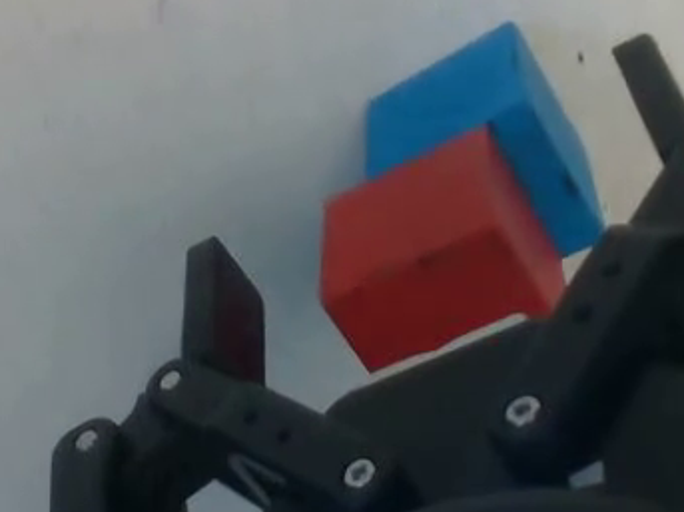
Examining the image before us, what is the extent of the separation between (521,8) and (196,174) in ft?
0.365

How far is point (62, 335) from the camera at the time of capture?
424 mm

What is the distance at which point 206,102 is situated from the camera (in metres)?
0.374

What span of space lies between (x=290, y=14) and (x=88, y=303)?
127mm

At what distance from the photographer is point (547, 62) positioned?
0.366 metres

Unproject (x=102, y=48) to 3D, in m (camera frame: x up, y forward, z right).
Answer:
(0.062, 0.365, -0.072)

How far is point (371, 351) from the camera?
0.301 metres

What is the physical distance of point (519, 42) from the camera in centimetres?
35.2

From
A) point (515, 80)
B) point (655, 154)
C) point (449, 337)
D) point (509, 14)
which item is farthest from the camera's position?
point (655, 154)

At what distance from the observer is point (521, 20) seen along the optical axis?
14.14 inches

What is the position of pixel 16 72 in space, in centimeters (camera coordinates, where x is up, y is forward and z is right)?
(5.6, 37.0, -9.9)

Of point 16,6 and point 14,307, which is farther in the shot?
point 14,307

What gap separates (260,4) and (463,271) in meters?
0.116

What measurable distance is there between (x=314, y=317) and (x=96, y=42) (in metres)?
0.119

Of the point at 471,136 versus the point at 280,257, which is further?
the point at 280,257

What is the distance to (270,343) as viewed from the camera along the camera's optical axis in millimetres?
424

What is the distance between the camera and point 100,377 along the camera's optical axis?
0.434 m

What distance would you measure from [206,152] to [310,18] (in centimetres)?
5.5

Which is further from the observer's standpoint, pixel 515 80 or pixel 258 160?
pixel 258 160

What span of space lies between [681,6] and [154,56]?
0.499 feet

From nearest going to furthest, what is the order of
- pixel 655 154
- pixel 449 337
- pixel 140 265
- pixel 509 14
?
1. pixel 449 337
2. pixel 509 14
3. pixel 655 154
4. pixel 140 265

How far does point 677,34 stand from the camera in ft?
1.185

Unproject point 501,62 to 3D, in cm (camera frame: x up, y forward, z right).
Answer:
(5.3, 34.3, 4.4)
